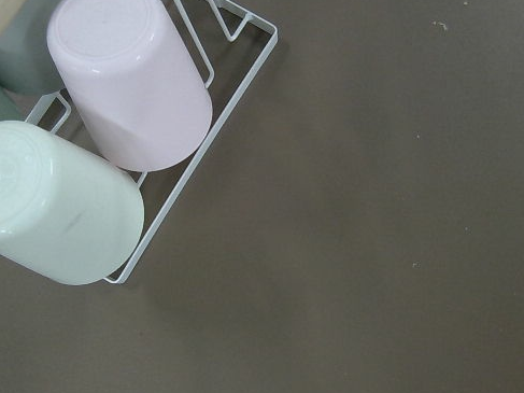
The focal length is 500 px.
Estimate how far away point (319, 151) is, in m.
0.378
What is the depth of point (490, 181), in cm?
36.7
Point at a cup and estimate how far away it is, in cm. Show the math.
Pixel: (26, 193)
Edge pixels: (14, 260), (72, 144)
Apparent size = sqrt((72 - 14)^2 + (260 - 144)^2) = 130 px
Actual size ≈ 6.2 cm
Distance from the camera = focal length * actual size / apparent size = 500 * 6.2 / 130 = 23.8 cm
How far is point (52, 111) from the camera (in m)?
0.397
